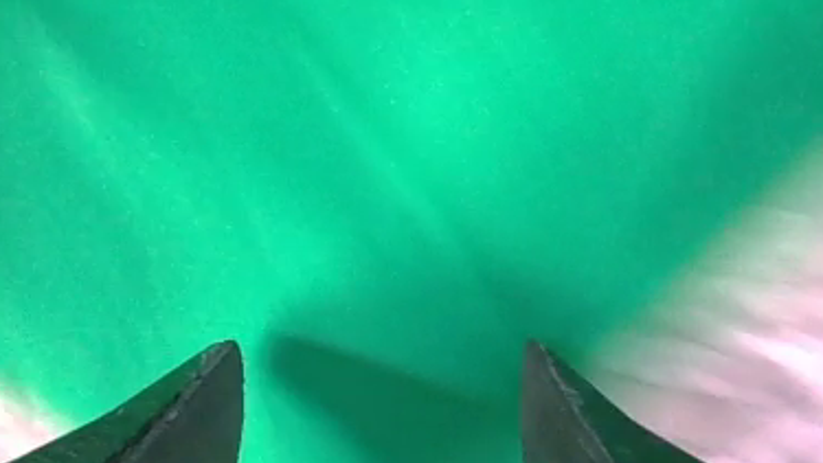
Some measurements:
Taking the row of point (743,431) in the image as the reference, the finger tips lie above it.
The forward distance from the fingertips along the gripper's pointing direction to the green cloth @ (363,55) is 0.053 metres.
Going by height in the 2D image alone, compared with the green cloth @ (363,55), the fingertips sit lower.
